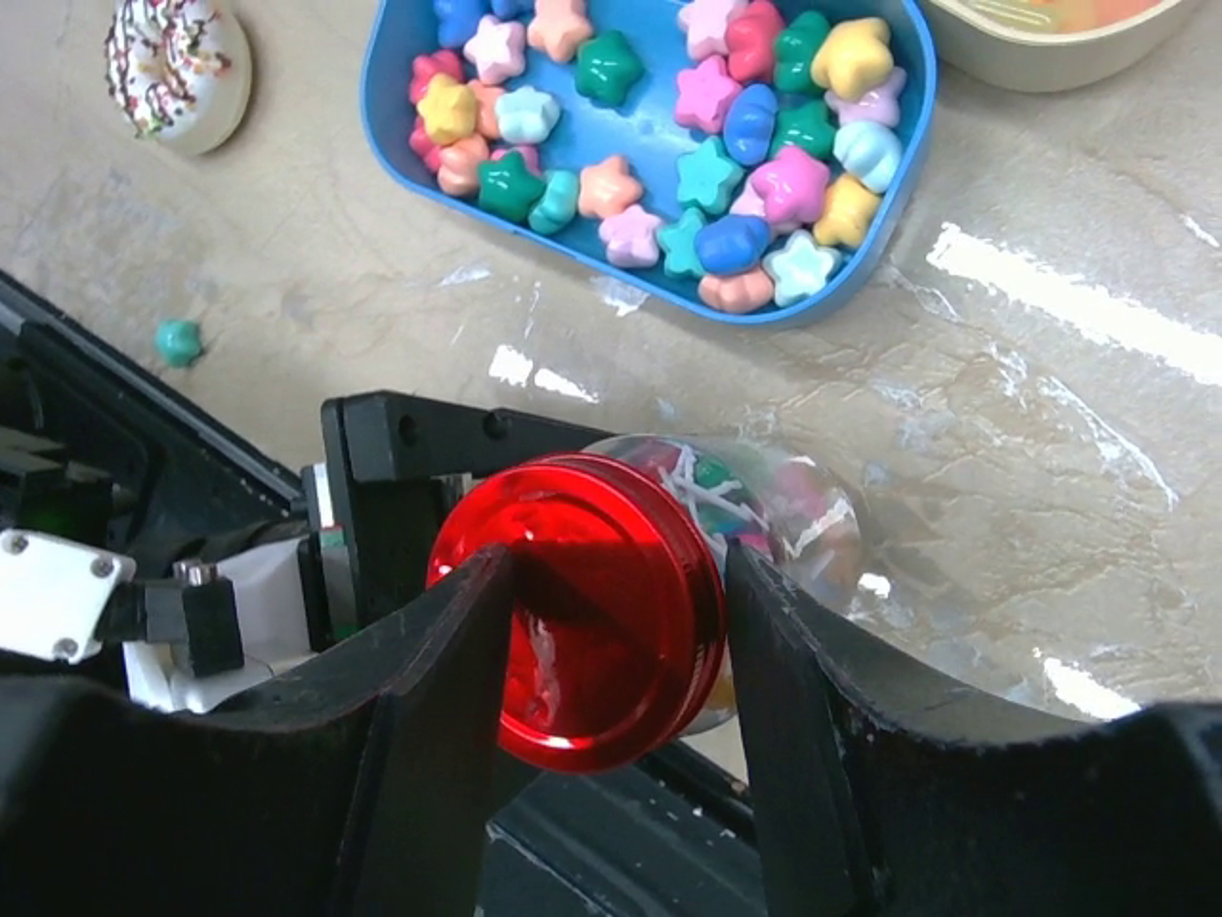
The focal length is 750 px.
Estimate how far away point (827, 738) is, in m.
0.075
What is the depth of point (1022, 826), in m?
0.044
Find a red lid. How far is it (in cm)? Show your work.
Position in the image: (617, 640)
Endpoints: (523, 465), (650, 749)
Size in the image = sqrt((650 - 523)**2 + (749 - 465)**2) = 311 px
Physical size ~ 5.8 cm
Depth = focal length * physical size / size in the image = 750 * 5.8 / 311 = 14.0 cm
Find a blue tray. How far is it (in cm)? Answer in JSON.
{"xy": [587, 134], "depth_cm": 27.1}
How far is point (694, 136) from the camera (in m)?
0.255
